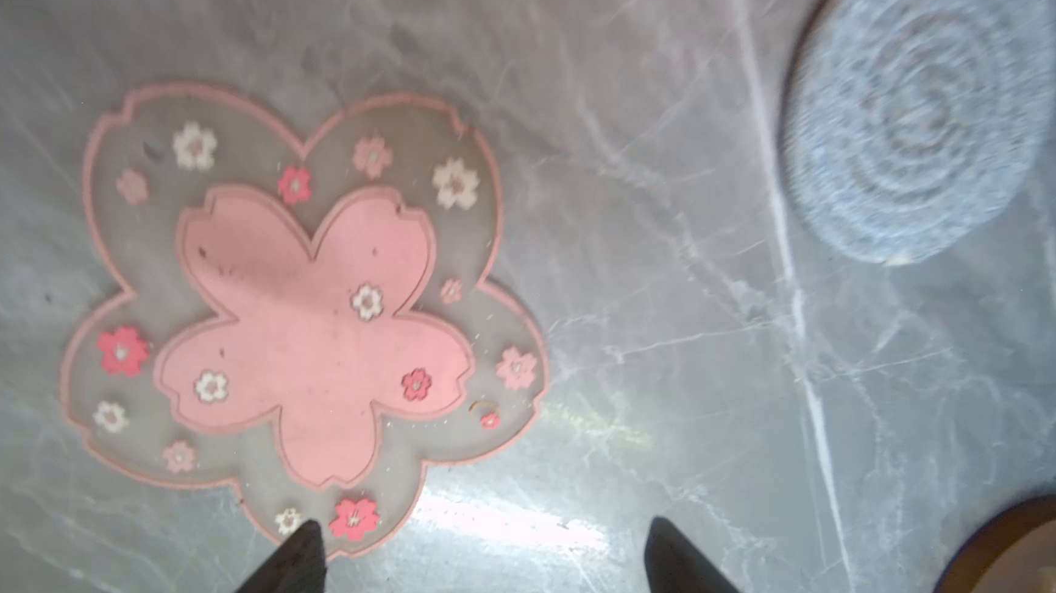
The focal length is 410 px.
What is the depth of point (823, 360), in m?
0.170
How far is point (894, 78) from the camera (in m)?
0.139
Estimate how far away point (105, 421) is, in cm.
13.3
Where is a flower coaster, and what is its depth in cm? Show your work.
Location: (308, 354)
Endpoints: (95, 310), (538, 333)
Apparent size = √((538 - 95)² + (333 - 310)²) = 444 px
True size ≈ 13.9 cm
Depth = focal length × true size / apparent size = 410 × 13.9 / 444 = 12.8 cm
